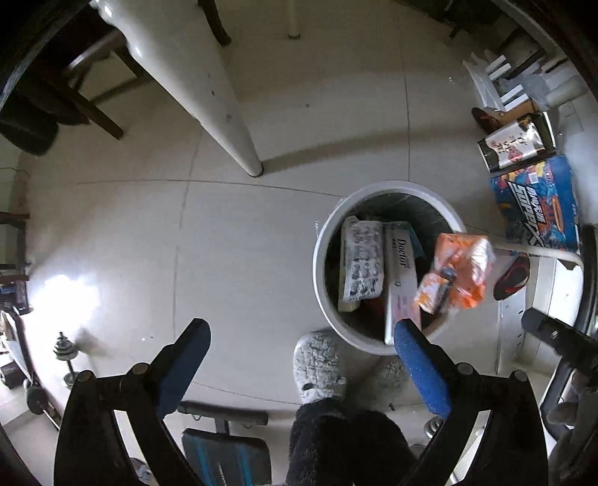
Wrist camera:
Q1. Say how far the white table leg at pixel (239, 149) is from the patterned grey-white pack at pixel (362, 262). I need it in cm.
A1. 29.9 cm

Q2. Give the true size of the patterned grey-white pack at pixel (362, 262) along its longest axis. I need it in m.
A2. 0.113 m

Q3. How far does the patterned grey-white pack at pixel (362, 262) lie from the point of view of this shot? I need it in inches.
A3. 12.5 in

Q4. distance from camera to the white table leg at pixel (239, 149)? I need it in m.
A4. 0.388 m

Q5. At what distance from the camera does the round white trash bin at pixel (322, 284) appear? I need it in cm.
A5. 30.6 cm

